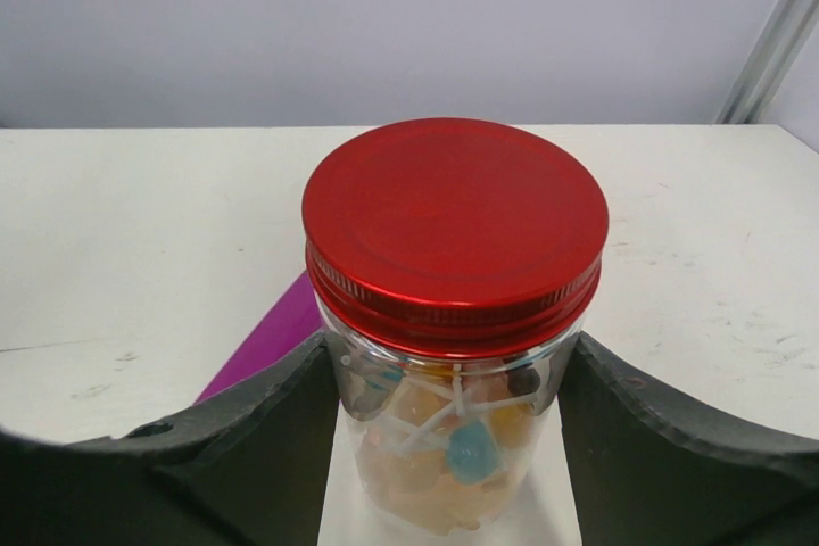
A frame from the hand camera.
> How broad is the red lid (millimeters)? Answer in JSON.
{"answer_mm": 55}
